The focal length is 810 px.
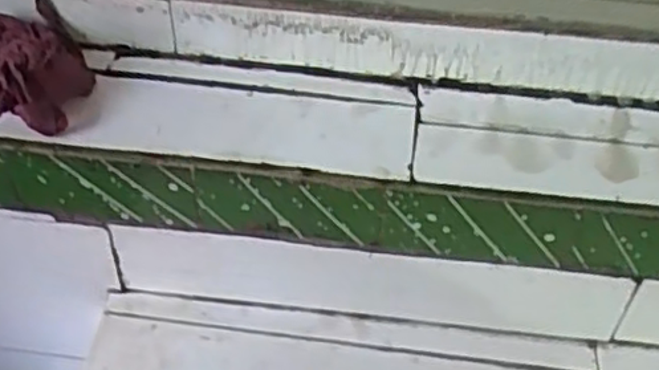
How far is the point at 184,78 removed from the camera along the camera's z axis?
637 millimetres

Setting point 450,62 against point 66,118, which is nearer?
point 66,118

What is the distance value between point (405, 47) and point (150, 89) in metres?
0.20

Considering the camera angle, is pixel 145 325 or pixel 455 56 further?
pixel 145 325

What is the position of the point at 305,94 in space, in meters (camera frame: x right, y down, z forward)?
(-0.019, -0.071, 0.641)

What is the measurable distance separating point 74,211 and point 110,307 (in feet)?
0.37

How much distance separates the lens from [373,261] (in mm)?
686

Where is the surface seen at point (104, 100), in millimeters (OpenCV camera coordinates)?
(-171, -64, 615)

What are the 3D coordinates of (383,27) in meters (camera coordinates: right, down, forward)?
(0.042, -0.122, 0.629)

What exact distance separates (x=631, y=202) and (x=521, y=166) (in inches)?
3.33

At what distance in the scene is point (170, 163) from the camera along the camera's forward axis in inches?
23.82

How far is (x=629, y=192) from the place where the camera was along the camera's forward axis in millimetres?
603

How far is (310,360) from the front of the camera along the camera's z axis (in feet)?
2.32

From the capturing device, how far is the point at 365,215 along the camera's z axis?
639 millimetres

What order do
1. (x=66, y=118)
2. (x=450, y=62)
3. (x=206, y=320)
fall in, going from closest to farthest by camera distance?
(x=66, y=118) → (x=450, y=62) → (x=206, y=320)

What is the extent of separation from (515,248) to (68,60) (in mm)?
378

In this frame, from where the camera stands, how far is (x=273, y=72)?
64.5 cm

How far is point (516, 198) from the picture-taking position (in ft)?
1.99

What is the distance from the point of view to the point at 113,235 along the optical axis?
27.00 inches

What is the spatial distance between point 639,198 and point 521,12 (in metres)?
0.17

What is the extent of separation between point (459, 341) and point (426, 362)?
0.04 m

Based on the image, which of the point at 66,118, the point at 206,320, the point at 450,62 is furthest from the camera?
the point at 206,320

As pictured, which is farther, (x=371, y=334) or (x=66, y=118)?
(x=371, y=334)
